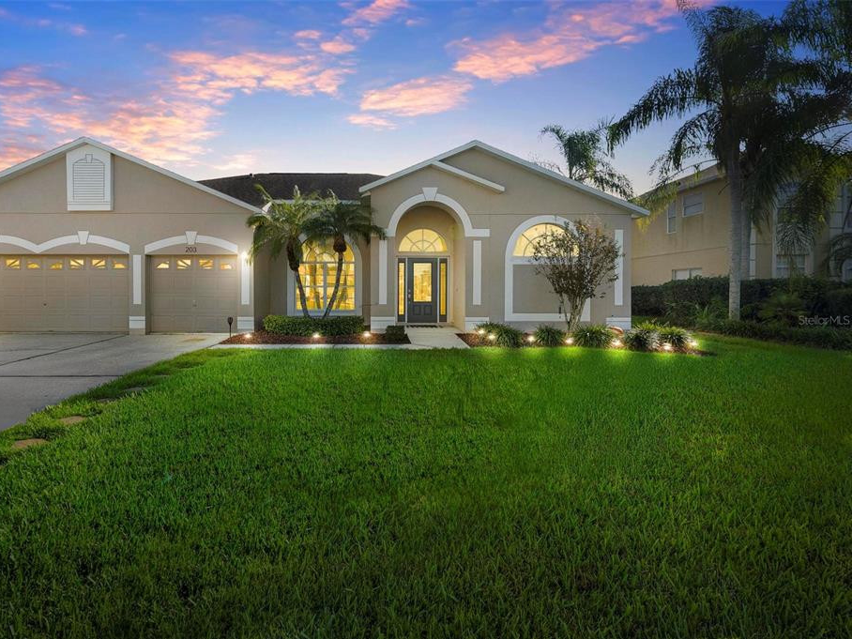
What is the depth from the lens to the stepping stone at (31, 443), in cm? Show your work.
Edge pixels: (12, 446), (46, 440)
True span across the line of sight ≈ 32.8 cm
Span in the image = √((46 − 12)² + (446 − 440)²) = 35 px
Focal length ≈ 490 px
Depth = focal length × true span / span in the image = 490 × 32.8 / 35 = 459.2 cm
